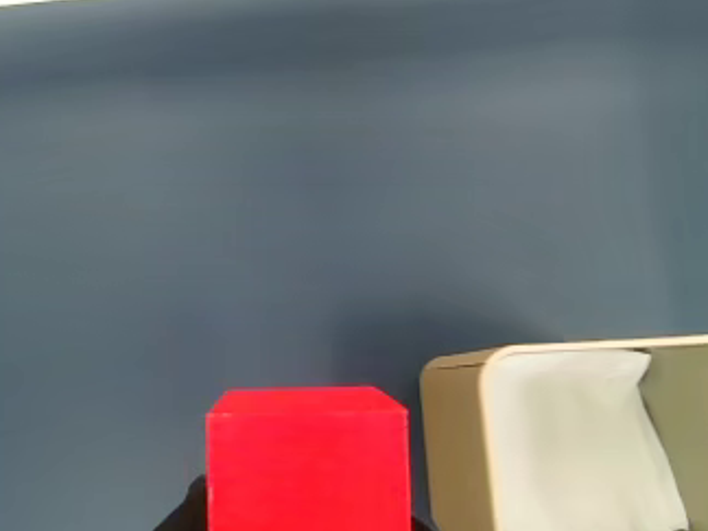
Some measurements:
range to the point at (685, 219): 233 mm
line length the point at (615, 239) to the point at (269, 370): 142 mm
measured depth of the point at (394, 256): 213 mm
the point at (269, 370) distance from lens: 198 mm
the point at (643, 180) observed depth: 233 mm
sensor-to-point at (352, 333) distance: 205 mm
